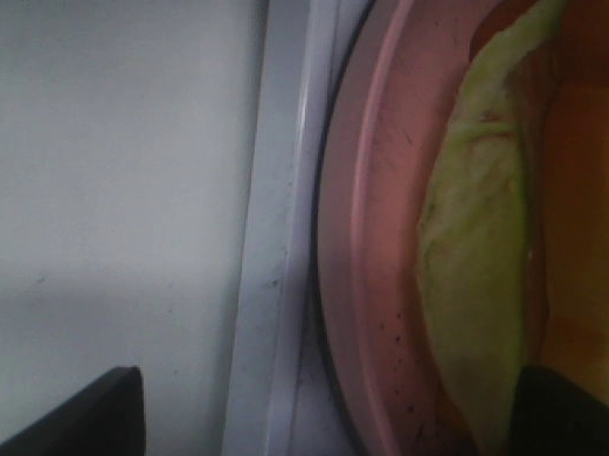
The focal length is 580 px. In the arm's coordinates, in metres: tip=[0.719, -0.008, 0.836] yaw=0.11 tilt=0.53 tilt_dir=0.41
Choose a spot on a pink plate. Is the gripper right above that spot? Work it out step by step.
Pink plate: pixel (409, 57)
Where the gripper would land: (195, 300)
Error right in the picture ≈ 0.048 m
Error up in the picture ≈ 0.076 m
Picture right, in the arm's axes = (cos(yaw), sin(yaw)) = (cos(0.11), sin(0.11)) = (0.994, 0.110)
Picture up, in the arm's axes = (-sin(yaw), cos(yaw)) = (-0.110, 0.994)
Move = error right * picture right + error up * picture up = 0.048 * (0.994, 0.110) + 0.076 * (-0.110, 0.994) = (0.039, 0.081) m
New position = tip + move = (0.719, -0.008) + (0.039, 0.081) = (0.758, 0.073) m
Length of the move = sqrt(0.039^2 + 0.081^2) = 0.090 m
Lined up (within 0.02 m)? 0.090 >= 0.02, so no
